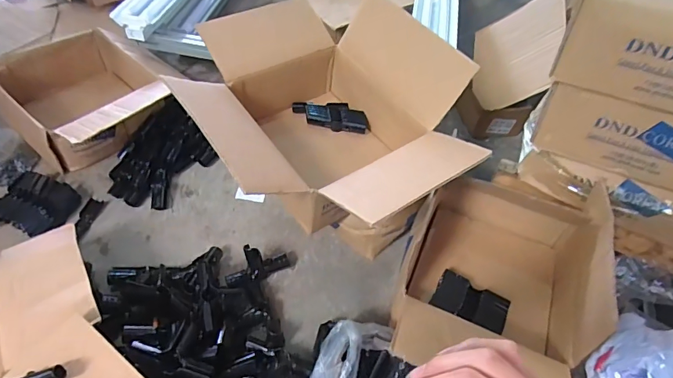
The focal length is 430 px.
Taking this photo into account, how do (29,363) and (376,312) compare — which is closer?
(29,363)

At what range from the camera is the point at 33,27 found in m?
1.390

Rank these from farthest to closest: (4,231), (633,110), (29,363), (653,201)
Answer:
(4,231), (653,201), (633,110), (29,363)

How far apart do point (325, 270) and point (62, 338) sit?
47.1 centimetres

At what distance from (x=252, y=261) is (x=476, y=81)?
31.32 inches

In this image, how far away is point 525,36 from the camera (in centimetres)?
115.2

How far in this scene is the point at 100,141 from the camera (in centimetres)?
99.4

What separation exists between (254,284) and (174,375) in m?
0.243

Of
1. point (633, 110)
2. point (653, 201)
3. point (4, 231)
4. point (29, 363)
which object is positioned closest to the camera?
point (29, 363)

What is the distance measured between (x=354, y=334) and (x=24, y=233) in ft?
2.345

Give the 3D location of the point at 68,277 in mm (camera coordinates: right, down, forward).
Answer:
(-438, 146, 691)

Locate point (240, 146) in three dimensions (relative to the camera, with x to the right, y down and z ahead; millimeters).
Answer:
(-152, -66, 683)

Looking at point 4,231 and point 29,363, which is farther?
point 4,231

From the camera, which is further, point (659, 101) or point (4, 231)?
point (4, 231)

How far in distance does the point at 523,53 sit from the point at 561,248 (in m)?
0.534

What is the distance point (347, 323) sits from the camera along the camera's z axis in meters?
0.718

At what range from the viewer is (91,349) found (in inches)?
23.65

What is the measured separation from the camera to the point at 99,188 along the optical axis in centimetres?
98.5

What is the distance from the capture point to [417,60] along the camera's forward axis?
2.648 feet

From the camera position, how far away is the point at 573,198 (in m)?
0.822

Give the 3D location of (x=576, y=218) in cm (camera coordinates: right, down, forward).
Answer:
(42.1, 5.3, 77.8)

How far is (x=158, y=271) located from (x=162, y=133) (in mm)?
371

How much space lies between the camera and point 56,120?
1.098 m
